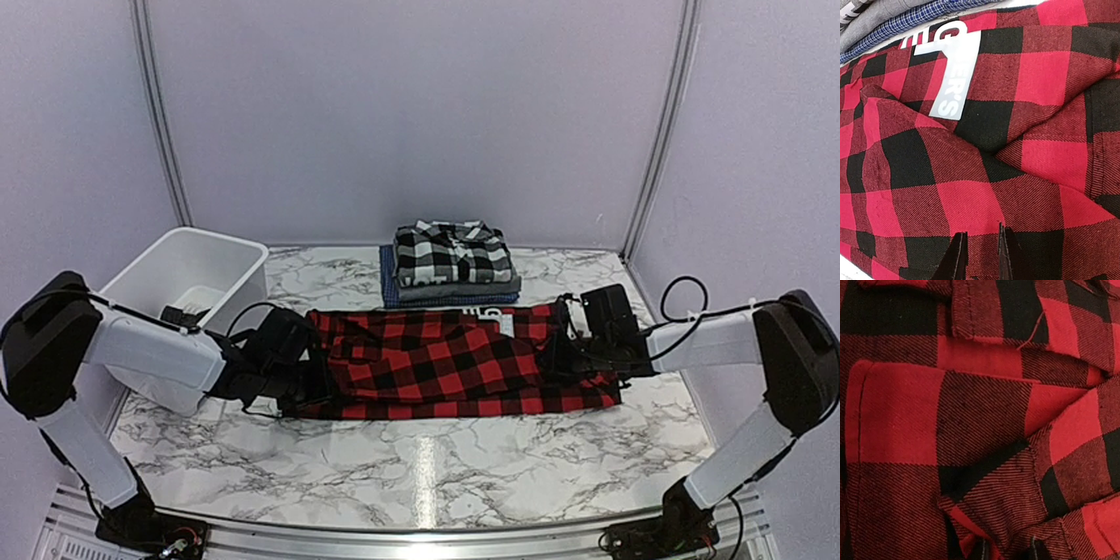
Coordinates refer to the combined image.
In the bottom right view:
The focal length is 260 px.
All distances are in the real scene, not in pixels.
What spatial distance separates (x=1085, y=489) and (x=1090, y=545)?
0.095ft

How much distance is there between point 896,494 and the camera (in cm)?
8.7

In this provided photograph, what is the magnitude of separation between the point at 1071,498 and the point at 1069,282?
11.4 cm

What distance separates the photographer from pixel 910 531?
0.09 metres

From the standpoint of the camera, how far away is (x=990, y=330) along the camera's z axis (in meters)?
0.10

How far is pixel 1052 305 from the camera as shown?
0.12 meters

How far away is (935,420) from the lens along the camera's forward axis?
9.4 centimetres

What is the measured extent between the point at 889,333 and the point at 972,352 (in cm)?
3.4

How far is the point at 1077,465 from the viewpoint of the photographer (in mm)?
120

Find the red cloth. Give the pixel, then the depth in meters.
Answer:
(1010, 511), 0.100 meters

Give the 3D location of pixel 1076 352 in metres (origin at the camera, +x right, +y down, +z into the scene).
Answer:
(0.045, -0.032, 0.116)

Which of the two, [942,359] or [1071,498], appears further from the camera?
[1071,498]

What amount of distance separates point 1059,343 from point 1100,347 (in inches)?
1.28

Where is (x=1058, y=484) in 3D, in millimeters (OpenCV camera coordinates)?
(36, 30, 115)

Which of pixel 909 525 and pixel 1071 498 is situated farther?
pixel 1071 498

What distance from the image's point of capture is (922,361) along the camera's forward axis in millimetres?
93

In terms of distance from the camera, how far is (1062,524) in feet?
0.35
